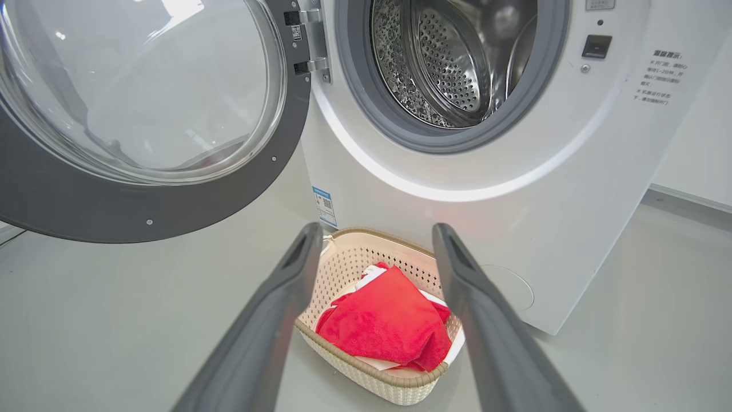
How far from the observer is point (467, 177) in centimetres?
42.4

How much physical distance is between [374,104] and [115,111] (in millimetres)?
344

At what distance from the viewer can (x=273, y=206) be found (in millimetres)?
839

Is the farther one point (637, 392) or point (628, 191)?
point (637, 392)

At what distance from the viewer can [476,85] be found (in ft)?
2.261

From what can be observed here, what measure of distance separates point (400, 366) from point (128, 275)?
2.178 feet

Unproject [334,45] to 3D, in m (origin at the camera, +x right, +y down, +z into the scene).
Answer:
(-0.048, -0.255, 0.452)

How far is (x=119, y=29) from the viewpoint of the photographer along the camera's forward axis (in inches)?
11.00

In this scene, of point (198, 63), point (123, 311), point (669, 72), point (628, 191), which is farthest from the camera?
point (123, 311)

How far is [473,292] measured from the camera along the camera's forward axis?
0.074 m

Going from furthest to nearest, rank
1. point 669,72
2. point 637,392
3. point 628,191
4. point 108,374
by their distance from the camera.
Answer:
1. point 108,374
2. point 637,392
3. point 628,191
4. point 669,72

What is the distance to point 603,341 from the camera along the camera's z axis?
1.557ft

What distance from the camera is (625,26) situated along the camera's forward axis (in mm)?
237

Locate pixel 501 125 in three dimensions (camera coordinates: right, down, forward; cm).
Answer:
(17.1, -9.9, 35.2)

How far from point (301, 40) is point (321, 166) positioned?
0.248m

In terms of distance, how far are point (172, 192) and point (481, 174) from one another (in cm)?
43.3

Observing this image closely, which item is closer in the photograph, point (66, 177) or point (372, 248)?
point (66, 177)

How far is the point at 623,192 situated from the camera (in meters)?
0.294

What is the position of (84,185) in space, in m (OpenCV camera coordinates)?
(-0.315, -0.021, 0.308)

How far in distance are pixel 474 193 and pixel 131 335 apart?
68.1cm

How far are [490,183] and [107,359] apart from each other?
0.729 meters

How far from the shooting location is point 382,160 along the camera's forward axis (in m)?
0.514

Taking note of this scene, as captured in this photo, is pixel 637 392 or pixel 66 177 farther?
pixel 637 392
